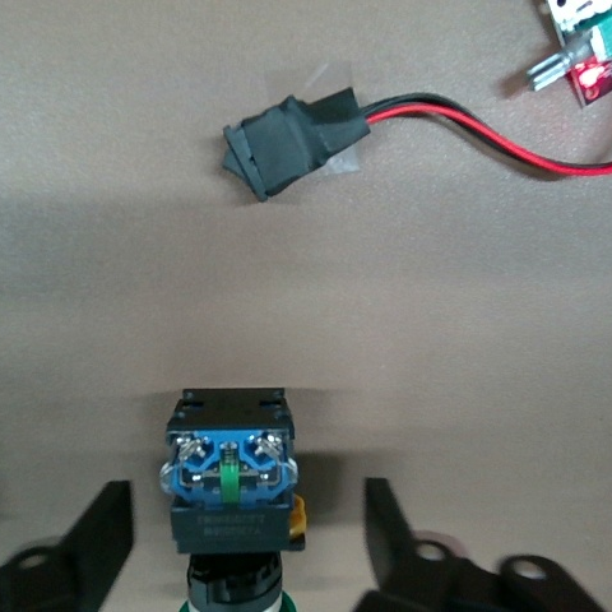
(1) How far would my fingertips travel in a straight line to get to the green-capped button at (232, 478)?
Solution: 35 mm
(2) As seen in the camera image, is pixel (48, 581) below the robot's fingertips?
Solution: yes
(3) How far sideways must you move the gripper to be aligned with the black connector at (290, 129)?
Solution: 13 mm to the right
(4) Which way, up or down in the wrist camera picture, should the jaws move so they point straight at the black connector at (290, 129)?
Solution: up
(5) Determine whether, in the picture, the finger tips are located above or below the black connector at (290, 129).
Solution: below
